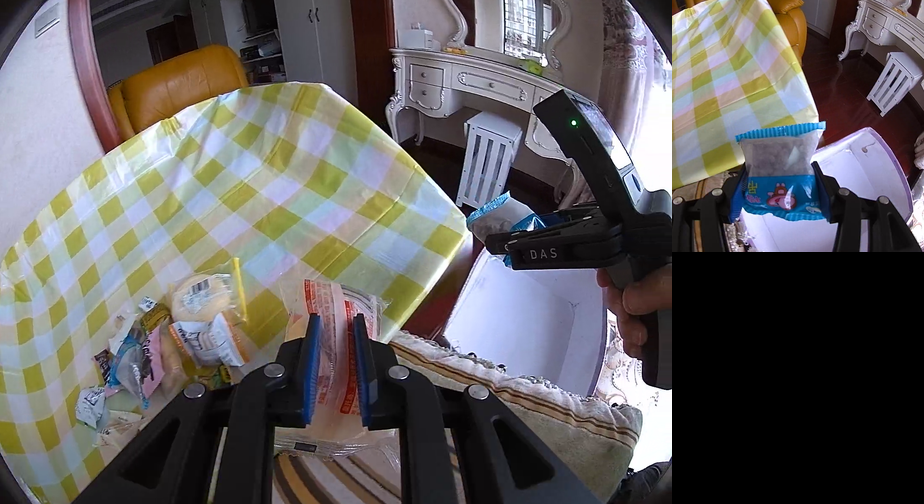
[request] For this image, determine the depth of the table near <702, 71>. (in centimeters) Round it. Answer in JSON.
[reply] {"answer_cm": 28}
[request] Does the camera see point <742, 137> from a shorter distance than the white box near <862, 174>? Answer in JSON.
[reply] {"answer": true}
[request] does the blue packet near <782, 162> sit closer to the lens than point <748, 84> does
Answer in JSON.
[reply] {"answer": true}
[request] I'm wondering how far the white box near <862, 174> is from the blue packet near <782, 162>. (in centimeters) Round it. Answer in JSON.
[reply] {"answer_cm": 33}
[request] From this vantage point, how far off is point <679, 101>? (in centimeters) Round it. Answer in JSON.
[reply] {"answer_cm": 24}
[request] how much deeper in the frame is point <738, 237> than point <787, 165>
(in centimeters) Round it. Answer in JSON.
[reply] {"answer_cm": 4}
